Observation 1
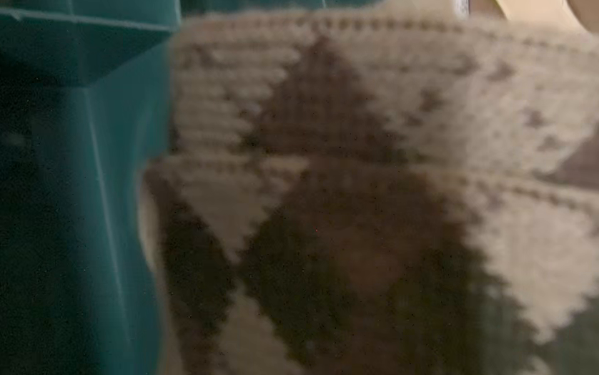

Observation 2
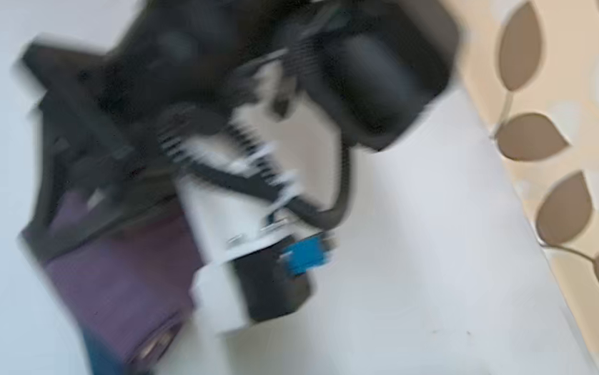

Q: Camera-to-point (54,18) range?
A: 356 millimeters from the camera.
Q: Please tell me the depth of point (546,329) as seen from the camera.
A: 531 millimeters from the camera.
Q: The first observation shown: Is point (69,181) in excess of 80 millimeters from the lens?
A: Yep
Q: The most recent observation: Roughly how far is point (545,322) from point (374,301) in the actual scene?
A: About 265 millimeters apart.
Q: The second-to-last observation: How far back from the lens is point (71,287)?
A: Depth: 172 millimeters.
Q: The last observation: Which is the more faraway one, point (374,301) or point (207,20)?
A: It would be point (374,301).
